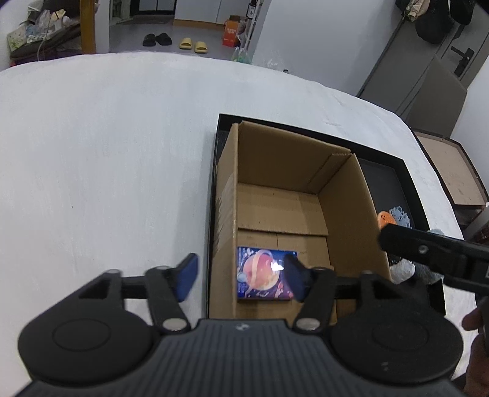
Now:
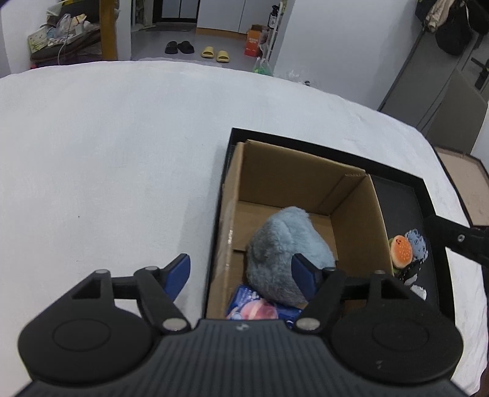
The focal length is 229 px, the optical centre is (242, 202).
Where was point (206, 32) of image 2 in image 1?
[184, 23]
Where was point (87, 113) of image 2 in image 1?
[73, 105]
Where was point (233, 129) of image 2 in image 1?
[220, 115]
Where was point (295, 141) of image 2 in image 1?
[280, 125]
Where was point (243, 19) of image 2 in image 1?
[220, 10]
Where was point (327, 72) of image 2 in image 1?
[305, 60]
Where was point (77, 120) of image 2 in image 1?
[62, 112]
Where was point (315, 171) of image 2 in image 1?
[304, 150]
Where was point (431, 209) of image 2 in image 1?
[412, 187]
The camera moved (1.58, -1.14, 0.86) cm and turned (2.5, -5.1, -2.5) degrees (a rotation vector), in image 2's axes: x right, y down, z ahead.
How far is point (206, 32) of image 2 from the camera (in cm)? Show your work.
Same point in image 1: (184, 23)
Lens distortion: too large to triangulate
Estimated depth ≈ 195.5 cm
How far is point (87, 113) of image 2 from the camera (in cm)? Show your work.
Same point in image 1: (73, 105)
Lens distortion: too large to triangulate
Estimated depth ≈ 34.8 cm
